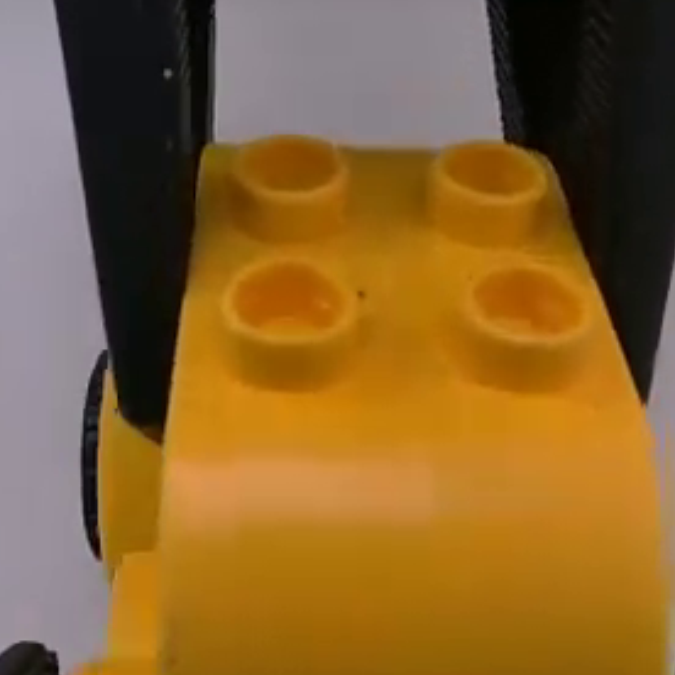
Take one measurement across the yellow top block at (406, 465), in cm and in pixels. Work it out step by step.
Actual size ≈ 3.1 cm
Edge pixels: (164, 469), (650, 462)
Size in the image = √((650 − 164)² + (469 − 462)²) = 486 px
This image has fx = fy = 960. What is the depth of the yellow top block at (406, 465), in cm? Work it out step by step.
Distance from the camera = focal length × actual size / size in the image = 960 × 3.1 / 486 = 6.1 cm
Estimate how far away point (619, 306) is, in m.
0.076
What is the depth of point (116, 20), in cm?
6.8
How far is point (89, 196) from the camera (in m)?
0.070
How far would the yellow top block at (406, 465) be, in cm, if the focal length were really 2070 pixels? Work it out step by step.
Distance from the camera = focal length × actual size / size in the image = 2070 × 3.1 / 486 = 13.2 cm
